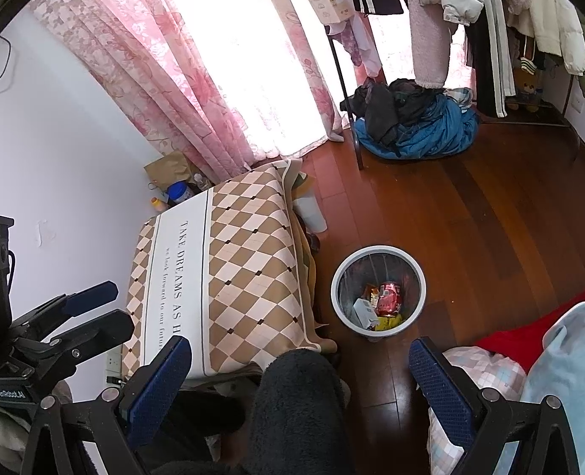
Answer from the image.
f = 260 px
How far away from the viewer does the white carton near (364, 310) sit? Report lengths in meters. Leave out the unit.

0.752

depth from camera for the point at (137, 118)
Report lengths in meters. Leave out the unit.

1.111

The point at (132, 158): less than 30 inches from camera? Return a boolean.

False

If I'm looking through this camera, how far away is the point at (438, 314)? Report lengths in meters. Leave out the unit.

0.765

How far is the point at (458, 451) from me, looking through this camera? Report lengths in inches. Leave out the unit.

8.9

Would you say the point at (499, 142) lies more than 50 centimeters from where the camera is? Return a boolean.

True

